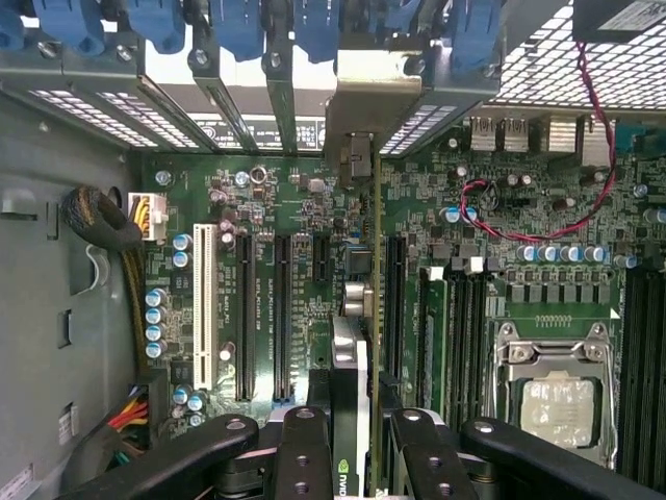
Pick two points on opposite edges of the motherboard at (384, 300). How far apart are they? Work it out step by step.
Actual size ≈ 27.2 cm
Endpoints: (147, 291), (626, 310)
Apparent size = √((626 − 147)² + (310 − 291)²) = 479 px
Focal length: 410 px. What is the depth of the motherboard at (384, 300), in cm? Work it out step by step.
Distance from the camera = focal length × actual size / apparent size = 410 × 27.2 / 479 = 23.3 cm
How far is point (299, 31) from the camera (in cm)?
10.3
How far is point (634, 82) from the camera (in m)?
0.16
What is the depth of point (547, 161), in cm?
22.7
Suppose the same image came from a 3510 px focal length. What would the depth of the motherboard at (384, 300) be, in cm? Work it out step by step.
Distance from the camera = focal length × actual size / apparent size = 3510 × 27.2 / 479 = 199.3 cm
